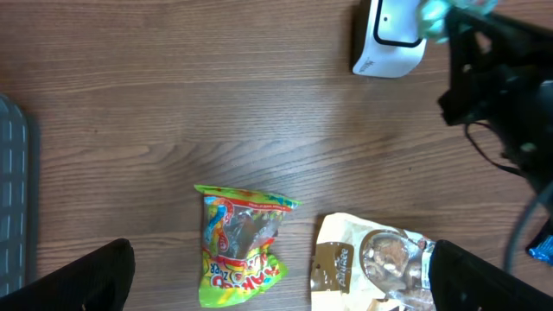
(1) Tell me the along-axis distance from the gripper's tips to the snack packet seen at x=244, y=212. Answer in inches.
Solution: 9.0 in
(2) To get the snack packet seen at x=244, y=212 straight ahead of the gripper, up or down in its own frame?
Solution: down
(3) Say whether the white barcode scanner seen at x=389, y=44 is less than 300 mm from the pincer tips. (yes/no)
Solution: no
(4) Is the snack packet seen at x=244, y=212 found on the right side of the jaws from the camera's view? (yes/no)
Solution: no
